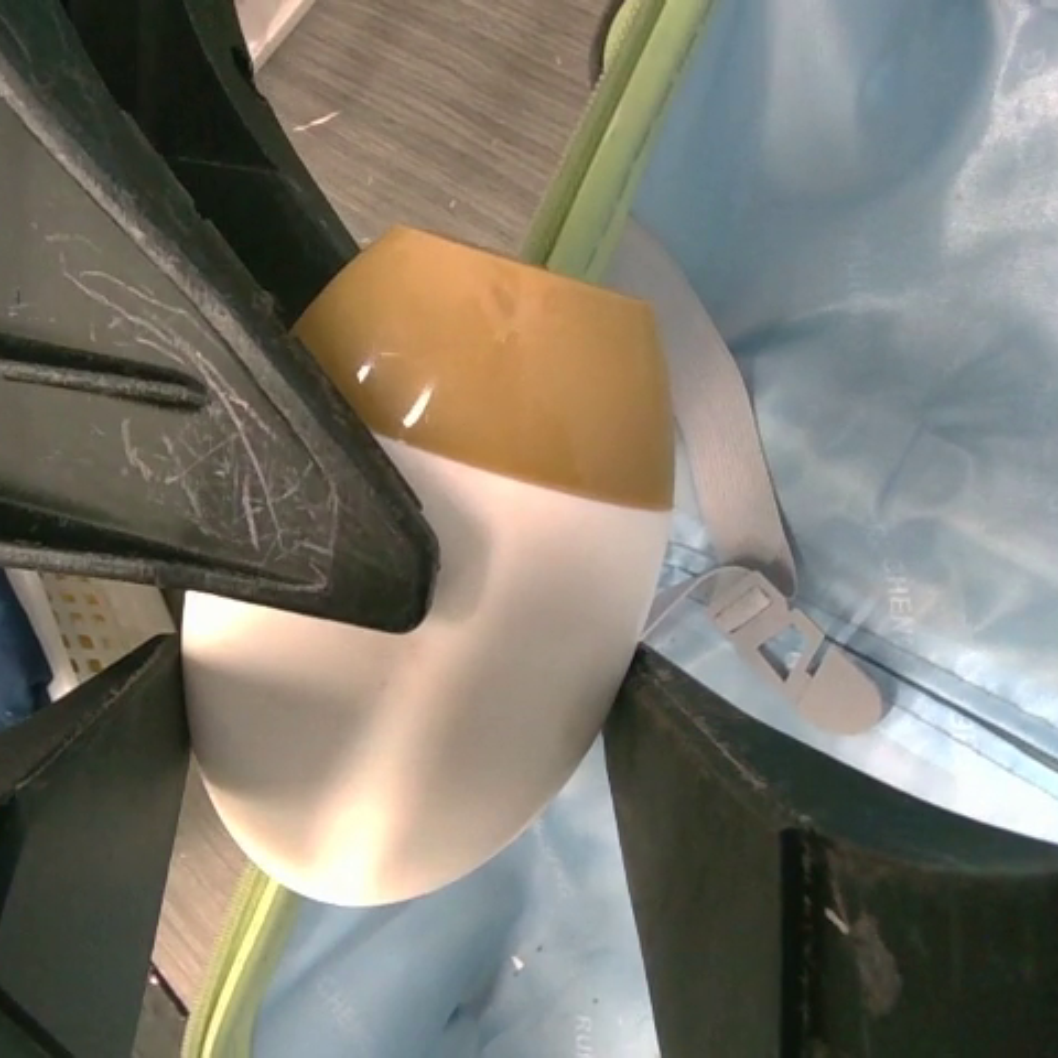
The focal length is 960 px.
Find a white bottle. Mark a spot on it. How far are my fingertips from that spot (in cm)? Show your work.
Where the fingertips would meet: pixel (394, 656), depth ≈ 14.9 cm
White bottle: pixel (389, 748), depth ≈ 12.5 cm
Forward = object depth − fingertip depth = 12.5 − 14.9 = -2.4 cm
Right of the fingertips ≈ 0.0 cm
Down from the fingertips ≈ 0.9 cm
Distance = √(forward² + right² + down²) = √((-2.4)² + 0.0² + 0.9²) = 2.6 cm
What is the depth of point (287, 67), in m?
0.416
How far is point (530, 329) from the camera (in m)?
0.114
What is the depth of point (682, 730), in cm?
10.6
